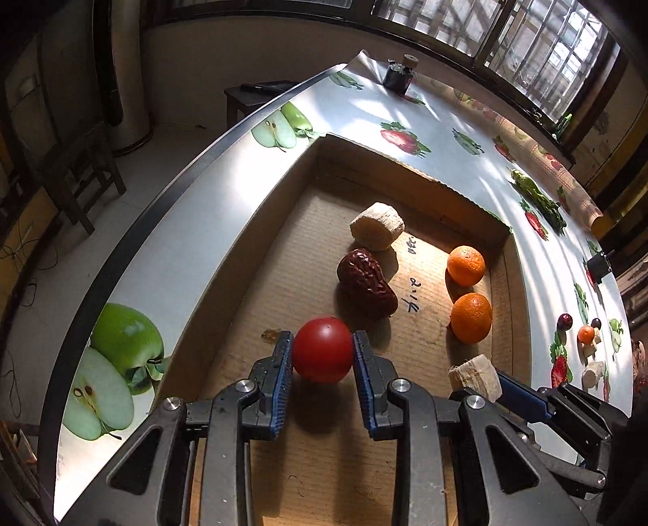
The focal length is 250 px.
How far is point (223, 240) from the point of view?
151 mm

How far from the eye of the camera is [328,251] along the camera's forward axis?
0.17 m

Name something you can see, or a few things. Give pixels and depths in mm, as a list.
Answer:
- wrinkled red date (367, 286): 137 mm
- shallow cardboard box (284, 251): 163 mm
- dark jar (399, 75): 377 mm
- red tomato (322, 354): 101 mm

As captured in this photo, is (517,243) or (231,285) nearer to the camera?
(231,285)

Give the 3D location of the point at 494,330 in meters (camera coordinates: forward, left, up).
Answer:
(0.171, -0.146, -0.049)

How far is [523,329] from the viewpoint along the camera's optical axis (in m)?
0.14

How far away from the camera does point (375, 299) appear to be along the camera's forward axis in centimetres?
13.8

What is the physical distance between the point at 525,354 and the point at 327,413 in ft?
0.49

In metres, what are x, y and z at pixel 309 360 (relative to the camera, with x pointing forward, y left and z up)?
(0.102, 0.006, -0.038)

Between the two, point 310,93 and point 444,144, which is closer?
point 310,93

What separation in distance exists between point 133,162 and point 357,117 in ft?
5.07

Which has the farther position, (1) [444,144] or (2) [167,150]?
(2) [167,150]

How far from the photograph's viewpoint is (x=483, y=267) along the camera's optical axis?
0.17 meters

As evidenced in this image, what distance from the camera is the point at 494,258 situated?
205 millimetres

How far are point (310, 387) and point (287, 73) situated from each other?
1360 millimetres

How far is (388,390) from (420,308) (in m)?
0.10

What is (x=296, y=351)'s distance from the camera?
10.6cm

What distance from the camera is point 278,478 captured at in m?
0.10
